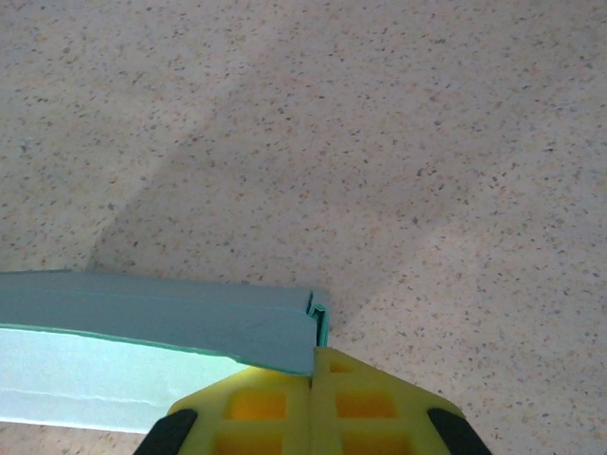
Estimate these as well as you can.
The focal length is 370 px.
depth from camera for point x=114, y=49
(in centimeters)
25.2 cm

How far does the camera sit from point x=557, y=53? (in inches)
9.9 in

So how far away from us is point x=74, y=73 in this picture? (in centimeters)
24.9 cm

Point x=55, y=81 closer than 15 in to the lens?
Yes

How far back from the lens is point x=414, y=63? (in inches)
9.8 in

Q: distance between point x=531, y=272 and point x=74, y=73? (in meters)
0.323 m

